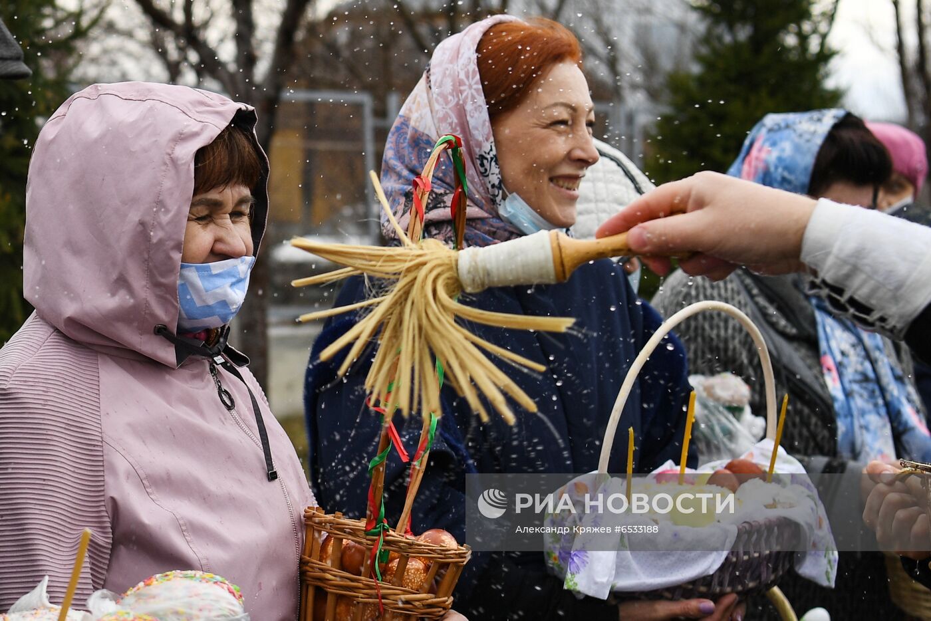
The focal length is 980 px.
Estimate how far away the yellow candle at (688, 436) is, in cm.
211.3
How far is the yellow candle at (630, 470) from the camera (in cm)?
202.7
